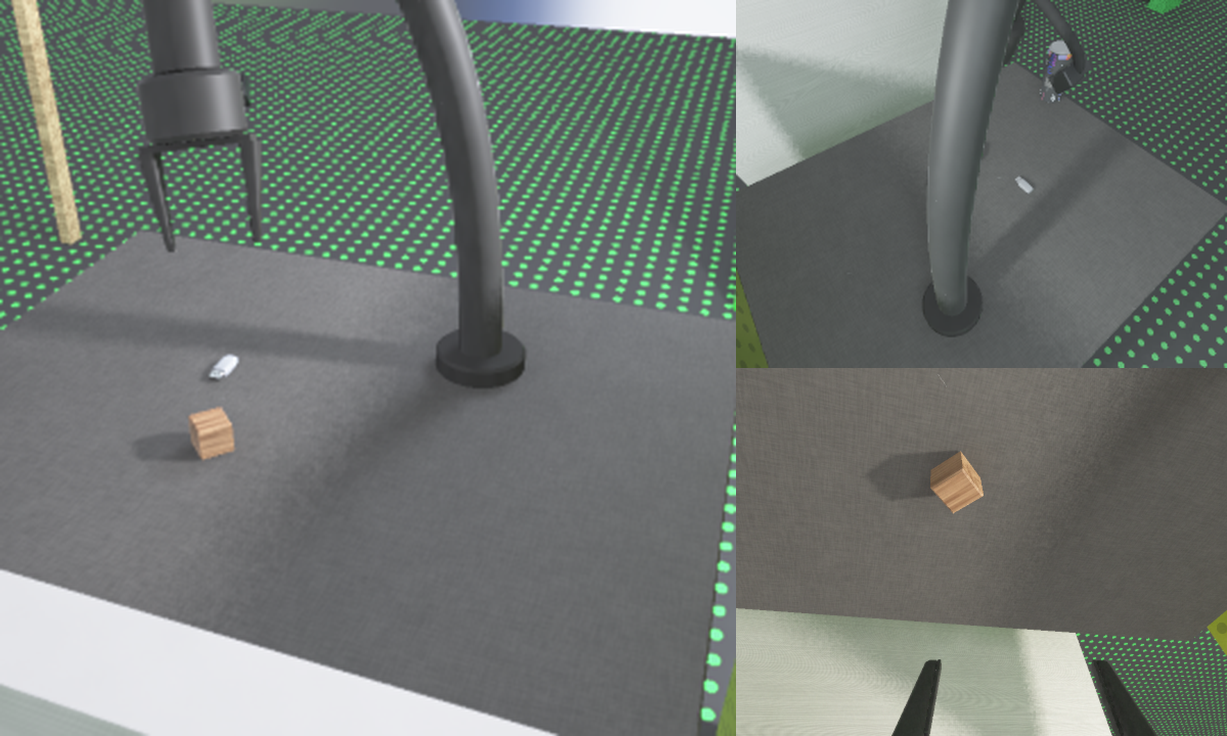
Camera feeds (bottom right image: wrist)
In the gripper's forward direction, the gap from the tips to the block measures 150 mm.
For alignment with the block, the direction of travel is left.
